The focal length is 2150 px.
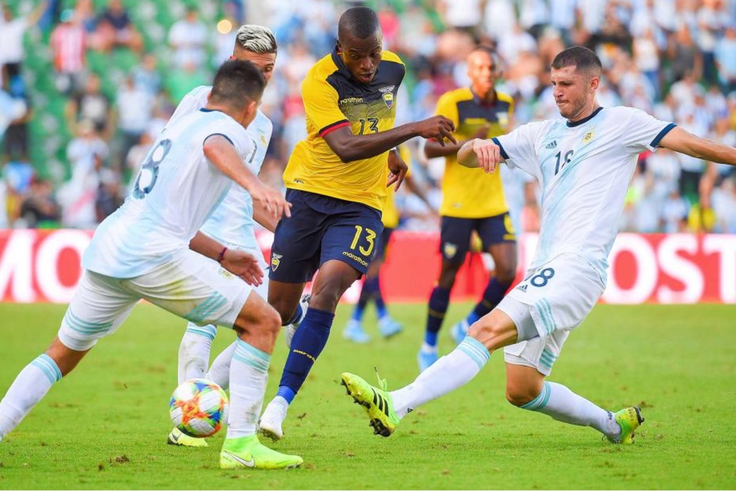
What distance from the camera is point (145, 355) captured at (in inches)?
1041

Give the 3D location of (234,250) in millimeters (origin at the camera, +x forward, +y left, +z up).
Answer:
(13422, 831, -32)

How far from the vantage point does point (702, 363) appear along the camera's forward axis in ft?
79.7

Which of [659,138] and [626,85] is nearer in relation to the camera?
[659,138]

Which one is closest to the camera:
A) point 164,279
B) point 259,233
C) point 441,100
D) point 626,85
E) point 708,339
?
point 164,279

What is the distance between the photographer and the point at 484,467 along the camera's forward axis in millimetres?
13000

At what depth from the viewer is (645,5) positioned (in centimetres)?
5022

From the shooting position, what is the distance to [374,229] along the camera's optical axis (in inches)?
634

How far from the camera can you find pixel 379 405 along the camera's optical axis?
13000 millimetres

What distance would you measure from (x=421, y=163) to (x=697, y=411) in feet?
82.9

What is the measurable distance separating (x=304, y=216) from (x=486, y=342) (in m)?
3.20

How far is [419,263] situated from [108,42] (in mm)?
10802

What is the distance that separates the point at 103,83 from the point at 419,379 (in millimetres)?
33464

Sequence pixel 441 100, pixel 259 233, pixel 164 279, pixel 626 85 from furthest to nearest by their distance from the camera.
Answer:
1. pixel 626 85
2. pixel 259 233
3. pixel 441 100
4. pixel 164 279

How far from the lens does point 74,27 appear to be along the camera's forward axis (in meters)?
44.6

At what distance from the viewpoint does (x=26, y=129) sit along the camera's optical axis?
43187 mm

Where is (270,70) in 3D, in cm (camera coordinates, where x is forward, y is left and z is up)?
(1597, 72, 130)

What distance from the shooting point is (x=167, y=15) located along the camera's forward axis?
48687mm

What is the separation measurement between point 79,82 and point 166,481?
3346 centimetres

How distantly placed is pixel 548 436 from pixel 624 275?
23.5m

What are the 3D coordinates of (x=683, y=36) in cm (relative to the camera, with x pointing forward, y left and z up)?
(4981, -731, 484)

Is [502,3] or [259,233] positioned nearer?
[259,233]

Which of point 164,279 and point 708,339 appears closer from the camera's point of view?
point 164,279
